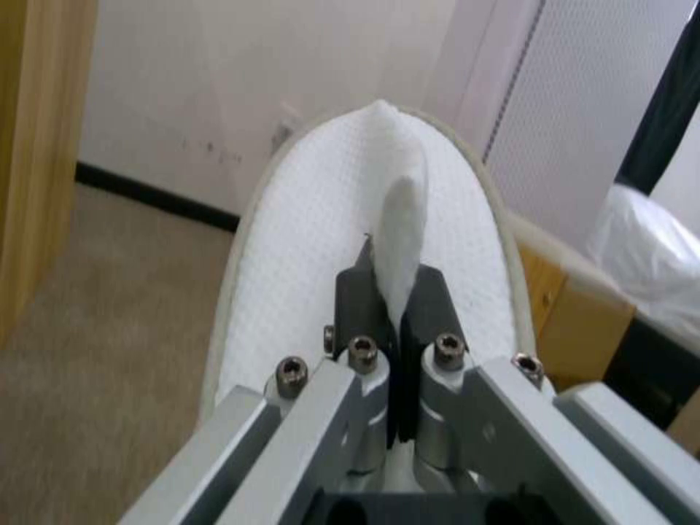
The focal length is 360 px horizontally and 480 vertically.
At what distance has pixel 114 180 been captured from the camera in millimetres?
1046

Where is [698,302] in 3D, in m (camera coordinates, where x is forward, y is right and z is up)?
(1.268, 1.264, -0.110)

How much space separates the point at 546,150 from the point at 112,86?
116.1 centimetres

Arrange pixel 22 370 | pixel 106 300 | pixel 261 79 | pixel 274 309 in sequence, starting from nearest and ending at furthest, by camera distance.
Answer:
1. pixel 274 309
2. pixel 22 370
3. pixel 106 300
4. pixel 261 79

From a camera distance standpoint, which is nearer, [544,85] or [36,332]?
[36,332]

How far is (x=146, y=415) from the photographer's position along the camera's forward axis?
1.762ft

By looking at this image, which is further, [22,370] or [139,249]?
[139,249]

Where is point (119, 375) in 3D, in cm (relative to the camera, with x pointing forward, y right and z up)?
(57.0, -37.5, -13.8)

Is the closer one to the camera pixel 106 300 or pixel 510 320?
pixel 510 320

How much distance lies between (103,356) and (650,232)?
183.1cm

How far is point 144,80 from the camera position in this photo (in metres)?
1.027

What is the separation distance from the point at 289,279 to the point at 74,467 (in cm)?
46.4

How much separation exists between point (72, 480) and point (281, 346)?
45.3 centimetres

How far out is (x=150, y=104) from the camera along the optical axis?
1.051 metres

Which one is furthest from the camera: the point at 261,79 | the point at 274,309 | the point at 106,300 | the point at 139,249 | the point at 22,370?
the point at 261,79

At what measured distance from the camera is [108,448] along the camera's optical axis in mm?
475

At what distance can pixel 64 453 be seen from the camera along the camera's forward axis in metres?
0.446

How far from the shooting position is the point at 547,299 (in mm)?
498

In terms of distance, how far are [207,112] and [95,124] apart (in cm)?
31.0

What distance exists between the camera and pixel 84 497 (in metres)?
0.419

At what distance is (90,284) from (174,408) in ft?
1.009

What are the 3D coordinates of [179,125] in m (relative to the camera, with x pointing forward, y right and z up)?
(1.093, -0.530, 0.320)

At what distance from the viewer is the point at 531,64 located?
70.5cm
